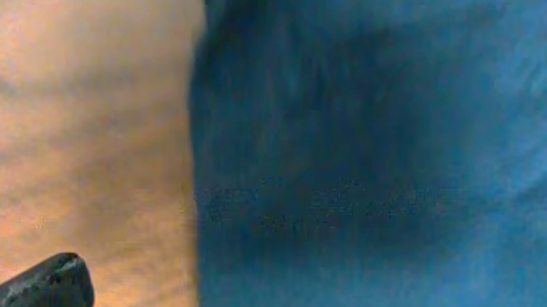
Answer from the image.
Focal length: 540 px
[request] my fingertips and the blue cloth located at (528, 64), less than 0.2 m apart? True or false?
[reply] True
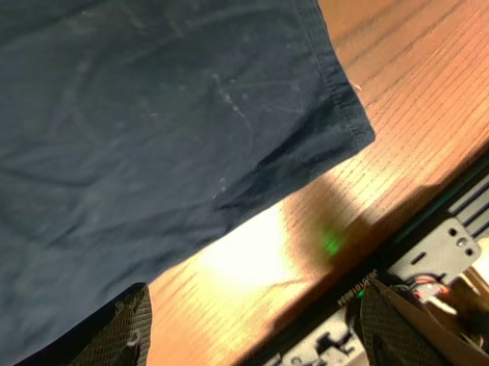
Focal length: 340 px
[request] my fingertips and the navy cloth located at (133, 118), less than 0.1 m apart? True or false?
[reply] False
